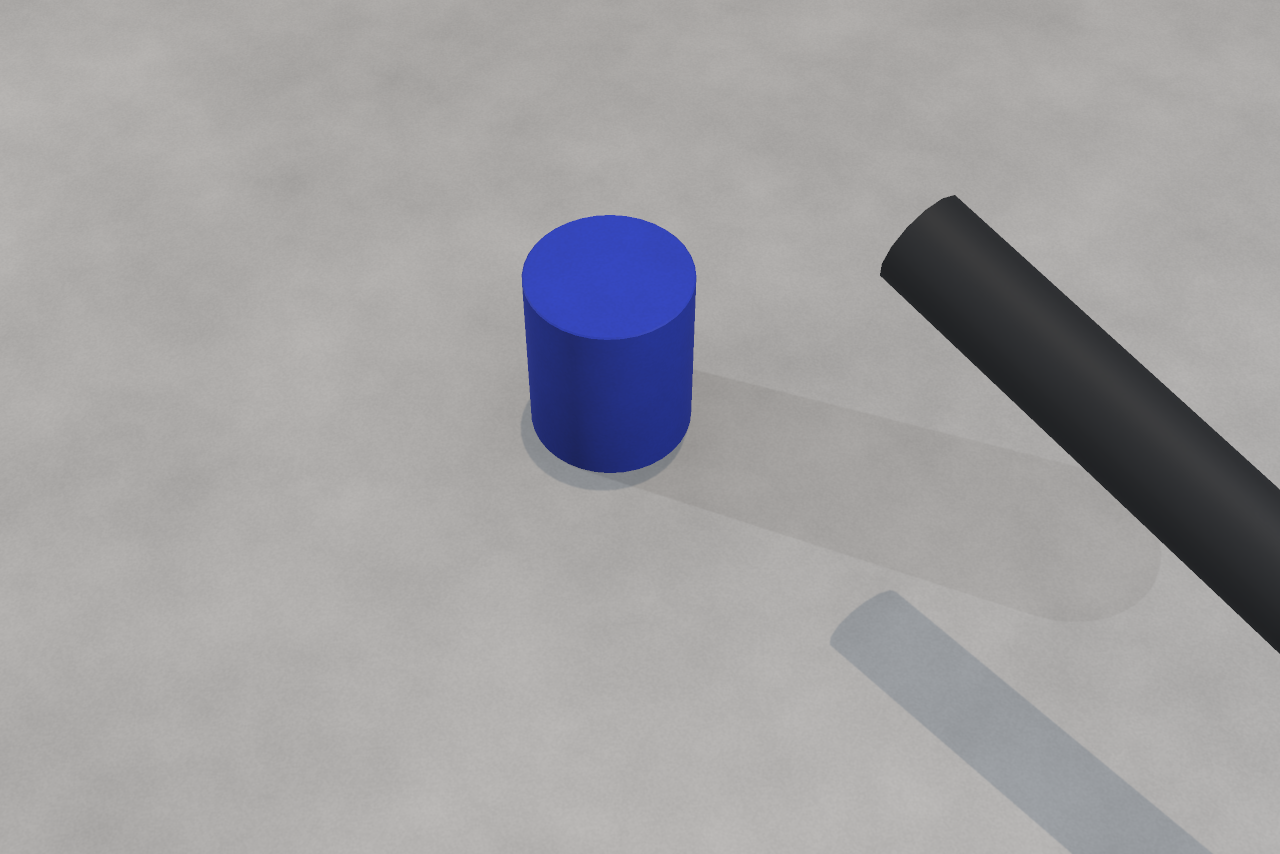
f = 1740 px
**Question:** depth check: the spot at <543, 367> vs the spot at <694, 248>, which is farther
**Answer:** spot at <694, 248>

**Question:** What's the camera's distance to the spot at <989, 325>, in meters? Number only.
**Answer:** 0.330

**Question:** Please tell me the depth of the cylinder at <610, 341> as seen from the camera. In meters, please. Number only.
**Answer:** 0.415

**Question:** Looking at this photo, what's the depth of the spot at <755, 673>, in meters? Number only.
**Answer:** 0.416

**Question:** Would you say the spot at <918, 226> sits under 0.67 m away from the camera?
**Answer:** yes

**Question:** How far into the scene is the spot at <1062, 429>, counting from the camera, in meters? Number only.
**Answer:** 0.326

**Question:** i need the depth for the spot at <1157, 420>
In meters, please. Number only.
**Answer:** 0.317

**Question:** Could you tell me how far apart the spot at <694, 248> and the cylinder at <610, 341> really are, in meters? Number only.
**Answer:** 0.101

